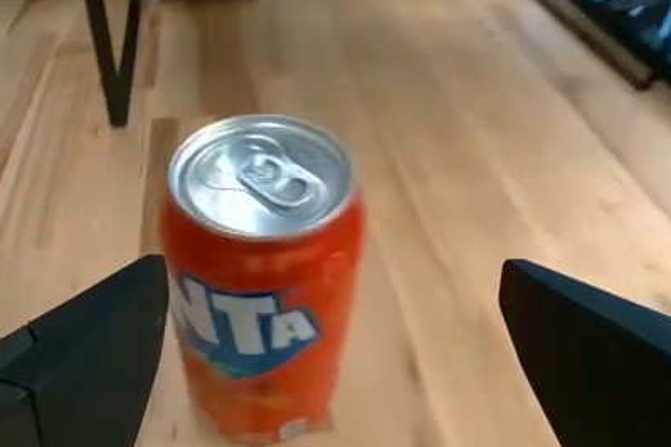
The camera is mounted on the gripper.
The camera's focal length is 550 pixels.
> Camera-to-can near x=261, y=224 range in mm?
143 mm
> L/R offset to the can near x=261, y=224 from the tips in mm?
20 mm left
